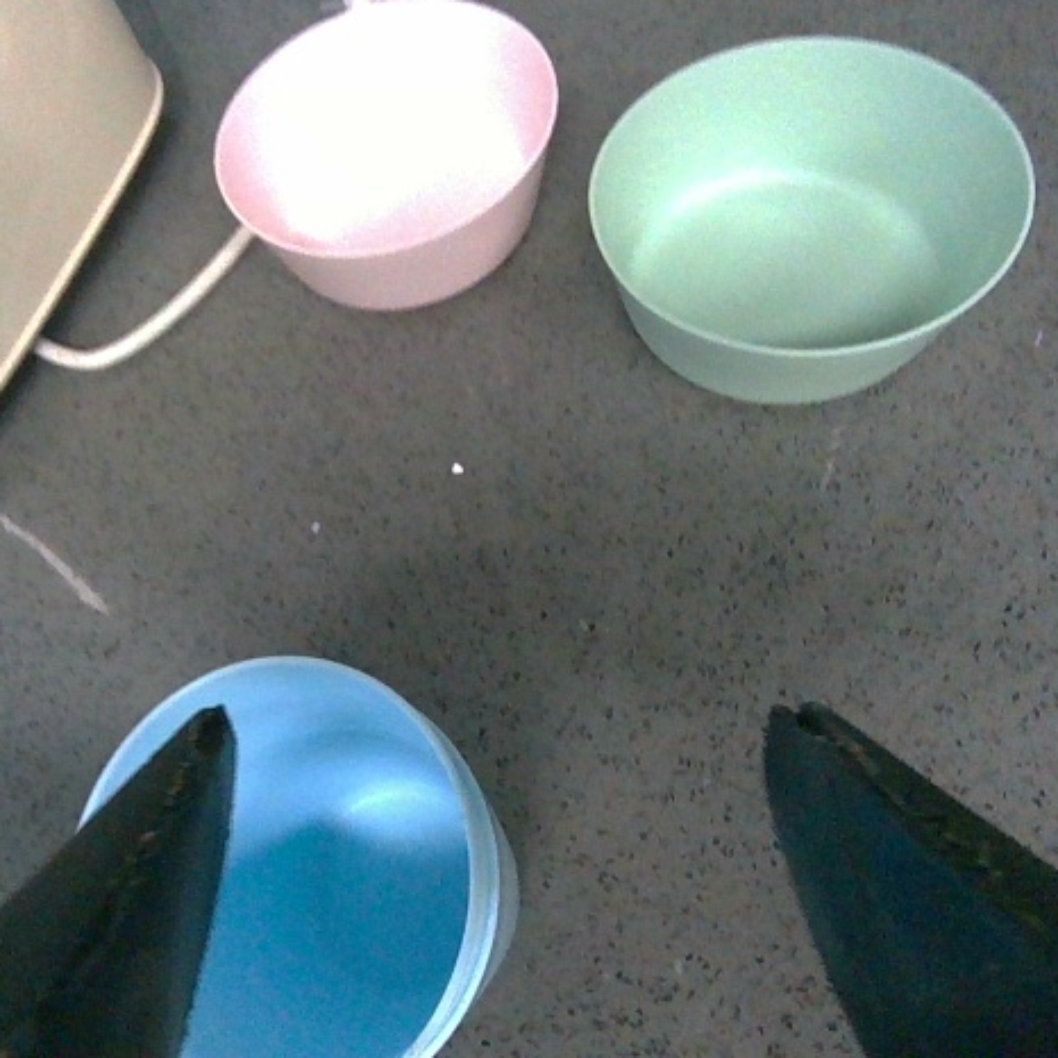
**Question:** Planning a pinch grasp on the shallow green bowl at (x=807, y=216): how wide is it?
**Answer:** 115 mm.

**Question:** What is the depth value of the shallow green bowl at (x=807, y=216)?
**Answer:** 289 mm.

